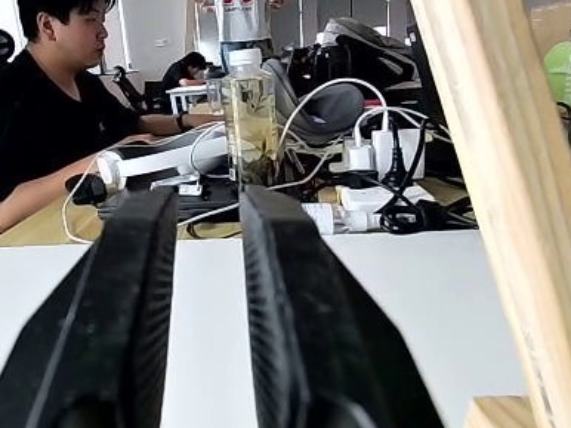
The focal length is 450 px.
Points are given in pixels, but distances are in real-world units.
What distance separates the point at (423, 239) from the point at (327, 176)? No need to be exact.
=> 20 centimeters or so.
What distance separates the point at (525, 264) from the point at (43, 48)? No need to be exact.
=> 110 centimeters or so.
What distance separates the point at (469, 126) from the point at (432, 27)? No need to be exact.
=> 3 centimeters or so.
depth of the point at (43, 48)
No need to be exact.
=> Depth: 96 centimeters.
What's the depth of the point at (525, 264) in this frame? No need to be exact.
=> Estimated at 16 centimeters.
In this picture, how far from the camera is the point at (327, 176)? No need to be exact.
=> I'd estimate 65 centimeters.
